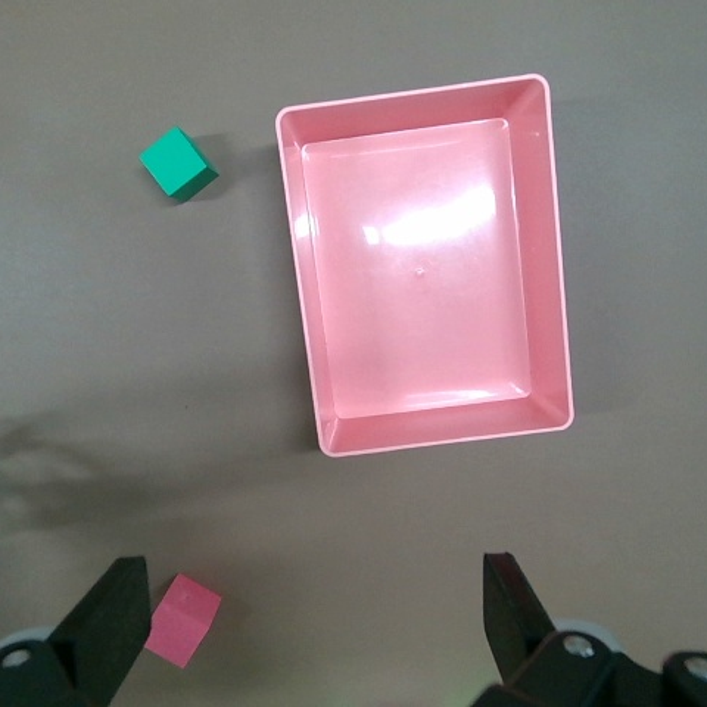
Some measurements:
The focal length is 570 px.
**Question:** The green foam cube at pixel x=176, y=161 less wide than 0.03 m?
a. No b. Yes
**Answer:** a.

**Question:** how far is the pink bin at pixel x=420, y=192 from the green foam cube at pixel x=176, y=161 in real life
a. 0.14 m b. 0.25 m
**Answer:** b.

